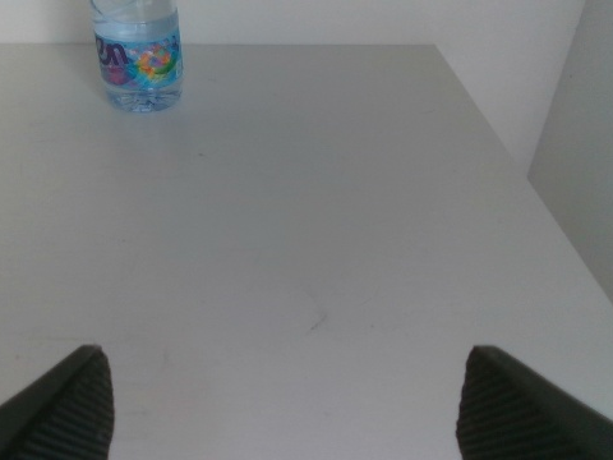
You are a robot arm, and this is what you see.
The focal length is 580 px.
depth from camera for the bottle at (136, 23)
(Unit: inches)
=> 17.1
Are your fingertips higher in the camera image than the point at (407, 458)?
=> yes
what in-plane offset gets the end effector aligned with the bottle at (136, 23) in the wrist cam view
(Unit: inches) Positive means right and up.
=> -3.9, 2.7
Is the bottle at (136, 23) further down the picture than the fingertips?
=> no
